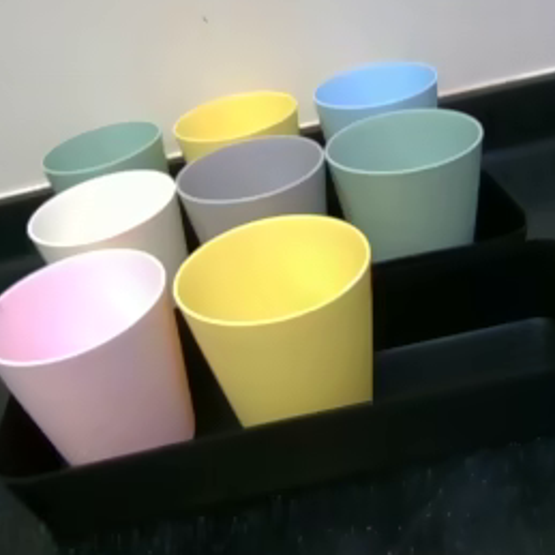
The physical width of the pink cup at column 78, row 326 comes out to 6.7 centimeters.
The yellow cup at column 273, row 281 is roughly 6.7 centimeters across.
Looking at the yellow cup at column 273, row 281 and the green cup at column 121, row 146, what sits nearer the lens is the yellow cup.
